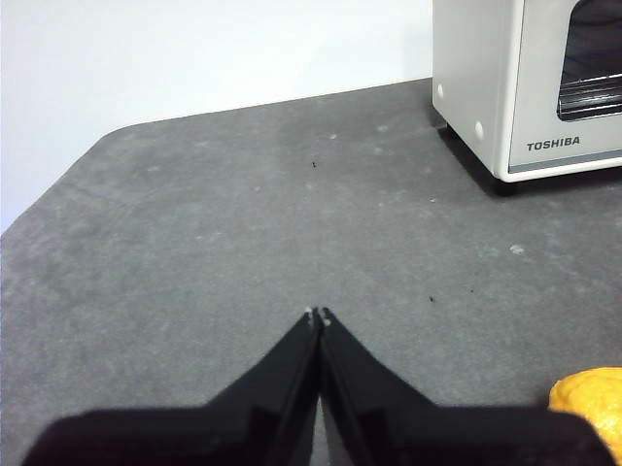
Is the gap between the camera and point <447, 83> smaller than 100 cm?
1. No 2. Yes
2
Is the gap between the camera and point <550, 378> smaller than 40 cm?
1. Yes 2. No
1
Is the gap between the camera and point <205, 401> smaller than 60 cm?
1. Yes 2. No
1
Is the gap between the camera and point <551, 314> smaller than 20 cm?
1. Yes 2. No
2
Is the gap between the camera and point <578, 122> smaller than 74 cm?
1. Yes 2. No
1
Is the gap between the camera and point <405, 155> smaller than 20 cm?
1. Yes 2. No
2
